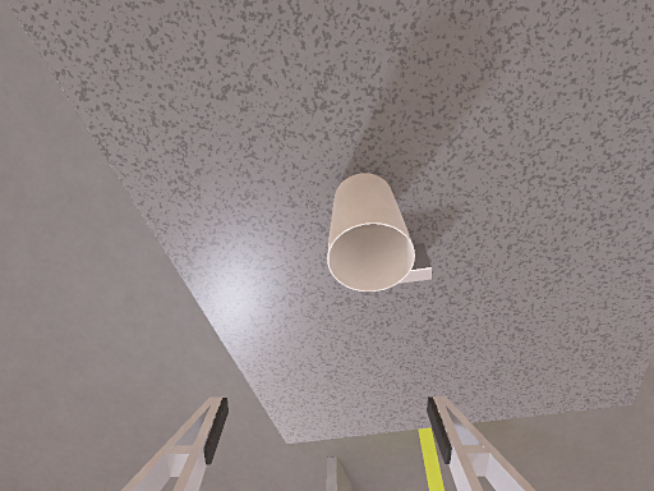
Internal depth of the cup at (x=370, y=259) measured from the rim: 9.1 cm
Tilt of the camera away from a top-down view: 36 degrees
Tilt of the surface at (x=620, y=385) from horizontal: 0 degrees
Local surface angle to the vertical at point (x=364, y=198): 3 degrees
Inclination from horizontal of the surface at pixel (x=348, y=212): 87 degrees
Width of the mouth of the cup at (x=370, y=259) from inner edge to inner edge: 7.0 cm
